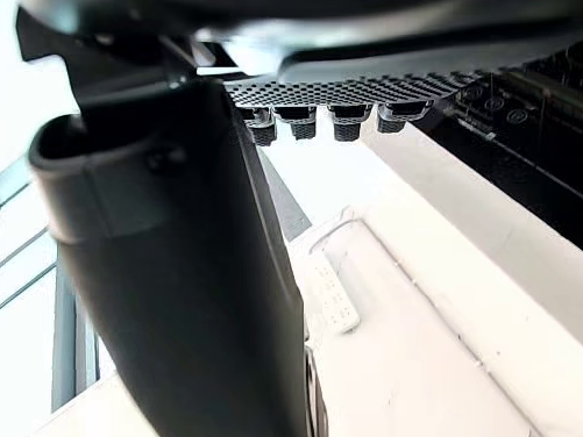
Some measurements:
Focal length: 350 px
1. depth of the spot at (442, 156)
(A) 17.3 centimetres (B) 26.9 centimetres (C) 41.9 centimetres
B
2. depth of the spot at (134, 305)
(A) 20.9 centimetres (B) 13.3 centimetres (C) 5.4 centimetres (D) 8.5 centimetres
C
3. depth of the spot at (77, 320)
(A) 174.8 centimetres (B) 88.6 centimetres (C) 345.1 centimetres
A
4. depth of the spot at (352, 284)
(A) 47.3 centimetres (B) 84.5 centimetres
B
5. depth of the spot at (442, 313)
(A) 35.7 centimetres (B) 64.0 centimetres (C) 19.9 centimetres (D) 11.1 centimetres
B
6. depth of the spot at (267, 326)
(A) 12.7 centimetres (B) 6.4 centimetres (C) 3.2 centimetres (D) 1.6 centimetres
B
